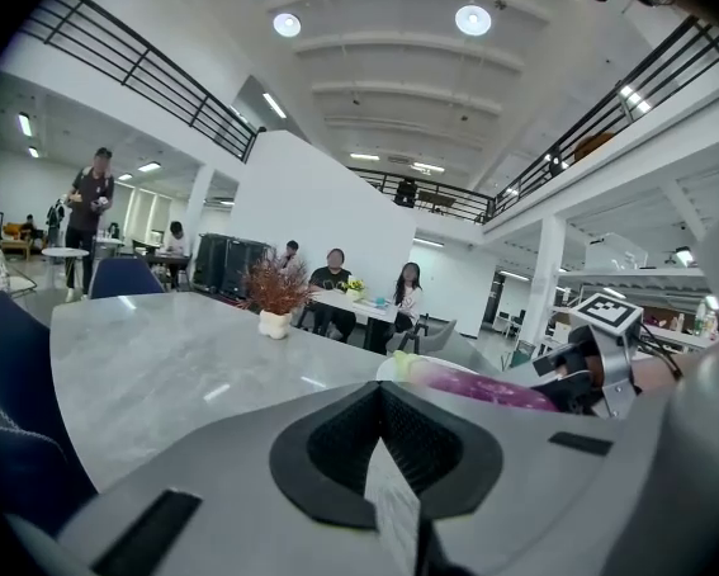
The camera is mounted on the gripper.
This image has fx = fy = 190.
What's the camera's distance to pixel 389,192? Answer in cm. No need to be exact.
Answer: 485 cm.
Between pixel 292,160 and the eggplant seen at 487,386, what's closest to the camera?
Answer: The eggplant seen at 487,386.
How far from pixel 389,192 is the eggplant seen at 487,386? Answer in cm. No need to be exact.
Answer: 549 cm.
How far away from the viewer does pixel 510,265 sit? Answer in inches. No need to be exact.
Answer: 204 in.
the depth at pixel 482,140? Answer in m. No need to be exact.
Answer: 4.44 m.
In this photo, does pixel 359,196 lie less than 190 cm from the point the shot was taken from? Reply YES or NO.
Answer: NO.
